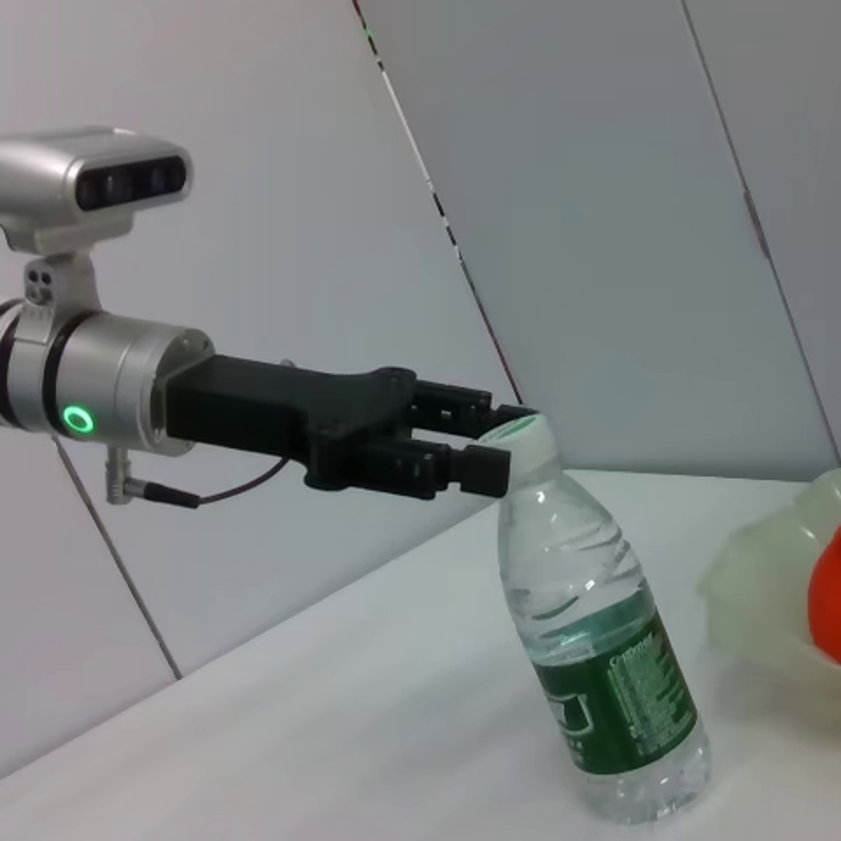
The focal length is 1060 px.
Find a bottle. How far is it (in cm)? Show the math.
Position in the image: (601, 659)
Opposite edges: (522, 642), (651, 592)
Size in the image = √((651 - 522)² + (642 - 592)²) = 138 px
True size ≈ 5.8 cm
Depth = focal length × true size / size in the image = 1060 × 5.8 / 138 = 44.6 cm
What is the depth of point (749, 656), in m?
0.463
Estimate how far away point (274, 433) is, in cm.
43.1
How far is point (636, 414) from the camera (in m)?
0.929
